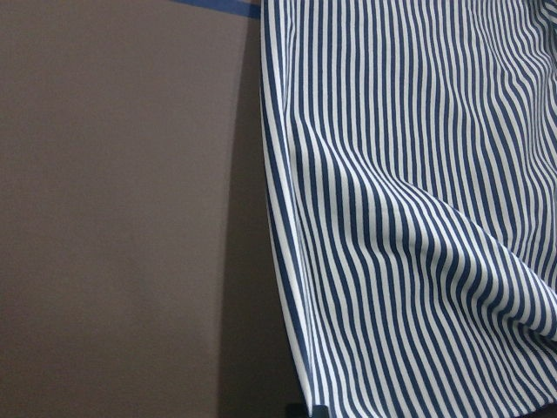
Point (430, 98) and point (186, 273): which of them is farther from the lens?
Point (430, 98), by depth.

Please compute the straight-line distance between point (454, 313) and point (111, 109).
I get 204 millimetres.

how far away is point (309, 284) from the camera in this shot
About 198 millimetres from the camera.

